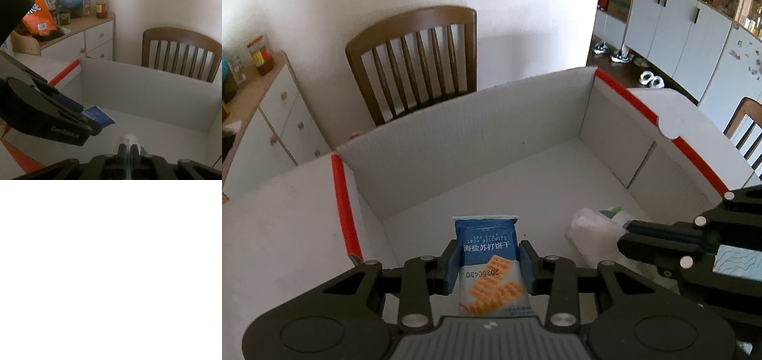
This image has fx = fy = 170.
Prompt: Estimate depth: the orange snack bag at column 38, row 18.
A) 40.6 centimeters
B) 27.7 centimeters
C) 59.6 centimeters
Response: C

Prompt: Is the gap between the camera and the box at column 155, row 93 smaller than 10 centimeters?
A) No
B) Yes
Response: A

Prompt: Checking: how far is the orange snack bag at column 38, row 18 from the jar at column 101, row 8?
A) 107.9 centimeters
B) 49.1 centimeters
Response: B

Prompt: For this image, is the camera closer to pixel column 109, row 40 or not, when compared with pixel column 182, row 18?
A) No
B) Yes
Response: A

Prompt: Quick one: depth of the white sideboard at column 96, row 39?
A) 43.0 centimeters
B) 8.9 centimeters
C) 19.6 centimeters
D) 94.3 centimeters
Response: D

Prompt: Distance of the jar at column 101, row 8 from the lens?
A) 97.3 centimeters
B) 174.6 centimeters
C) 313.3 centimeters
D) 562.3 centimeters
Response: A

Prompt: What is the distance between the camera and pixel column 188, row 61?
A) 55.4 centimeters
B) 90.8 centimeters
Response: B

